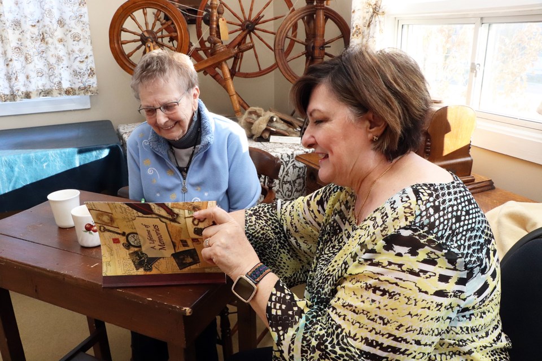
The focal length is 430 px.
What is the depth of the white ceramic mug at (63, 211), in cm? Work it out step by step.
Endpoints: (63, 189), (63, 228)
True span: about 11.9 cm
Span in the image = 228 - 189 = 39 px
Distance from the camera = focal length * true span / span in the image = 430 * 11.9 / 39 = 131.2 cm
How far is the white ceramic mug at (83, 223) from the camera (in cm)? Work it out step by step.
Endpoints: (80, 205), (90, 247)
True span: about 12.2 cm
Span in the image = sqrt((90 - 80)^2 + (247 - 205)^2) = 43 px
Distance from the camera = focal length * true span / span in the image = 430 * 12.2 / 43 = 122.0 cm
